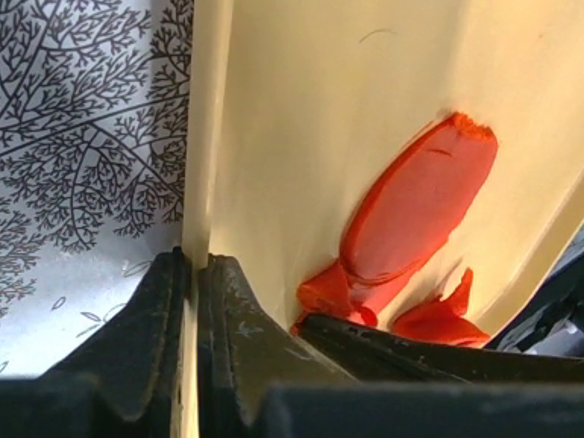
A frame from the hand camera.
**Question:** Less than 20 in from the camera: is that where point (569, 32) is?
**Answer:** yes

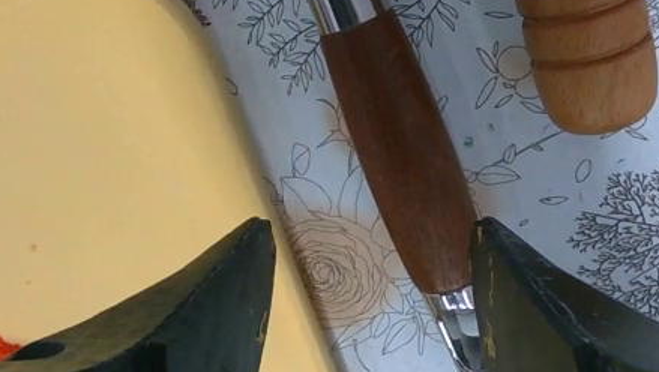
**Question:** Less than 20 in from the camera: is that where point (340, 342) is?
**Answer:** yes

